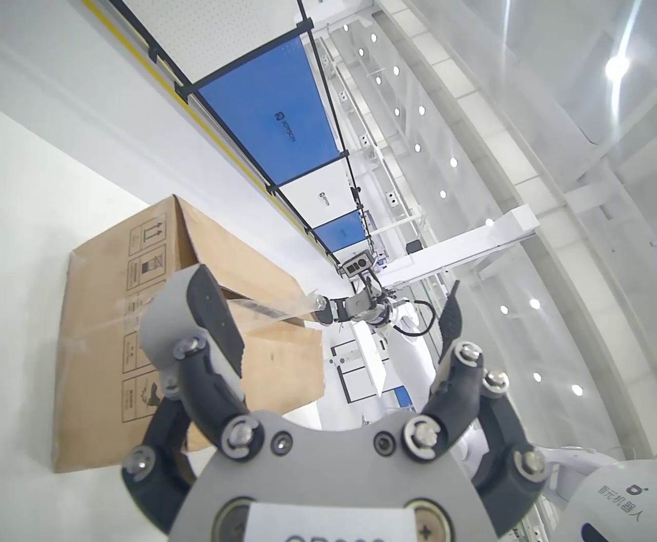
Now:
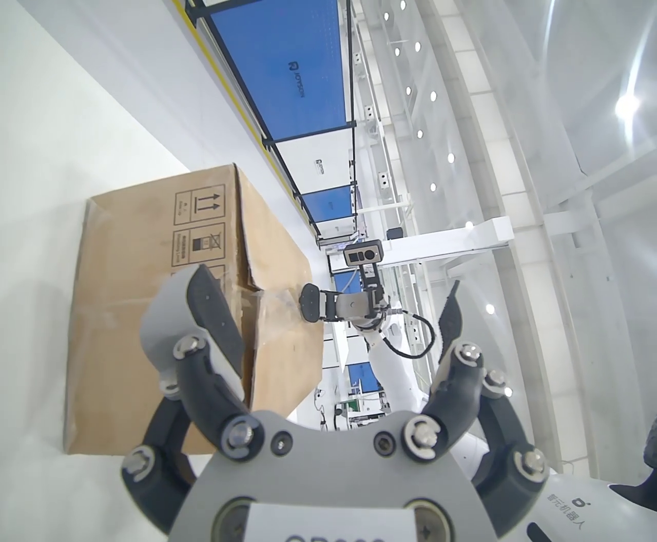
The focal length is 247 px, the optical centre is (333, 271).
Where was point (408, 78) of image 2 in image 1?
[394, 100]
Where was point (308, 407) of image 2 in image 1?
hidden
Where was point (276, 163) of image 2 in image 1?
[283, 205]
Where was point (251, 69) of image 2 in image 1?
[244, 128]
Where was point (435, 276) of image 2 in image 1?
[467, 281]
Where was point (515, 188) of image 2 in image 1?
[526, 175]
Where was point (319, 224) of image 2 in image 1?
[336, 253]
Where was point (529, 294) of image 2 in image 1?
[573, 280]
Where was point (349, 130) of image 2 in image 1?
[343, 159]
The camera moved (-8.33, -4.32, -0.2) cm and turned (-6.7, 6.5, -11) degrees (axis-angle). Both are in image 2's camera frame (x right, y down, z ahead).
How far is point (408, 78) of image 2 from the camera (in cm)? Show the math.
Same point in image 1: (394, 100)
Lens distortion: too large to triangulate
Estimated depth ≈ 624.5 cm
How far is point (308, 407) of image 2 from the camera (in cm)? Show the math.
Same point in image 1: hidden, so can't triangulate
Estimated depth ≈ 305.6 cm
